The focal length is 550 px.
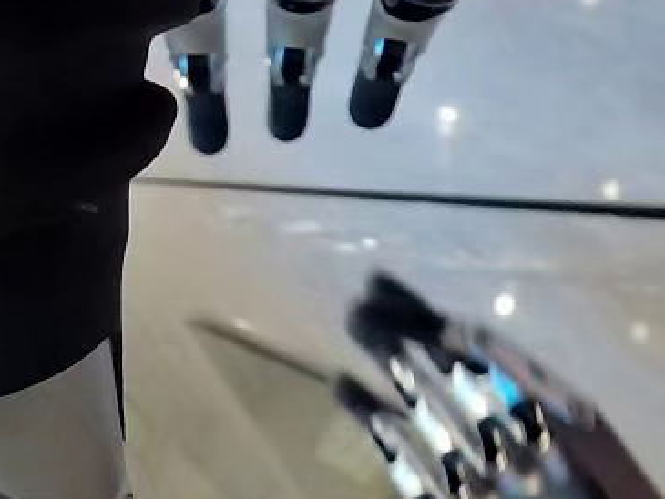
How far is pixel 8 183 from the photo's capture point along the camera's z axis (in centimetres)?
5.0

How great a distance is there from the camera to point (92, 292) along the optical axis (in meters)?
0.066

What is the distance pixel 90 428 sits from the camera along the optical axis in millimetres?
85

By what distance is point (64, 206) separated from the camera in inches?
2.18

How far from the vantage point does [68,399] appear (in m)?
0.078

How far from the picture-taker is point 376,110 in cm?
16.5

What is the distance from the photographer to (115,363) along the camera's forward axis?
8.6 centimetres

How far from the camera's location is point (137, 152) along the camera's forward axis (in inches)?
2.26
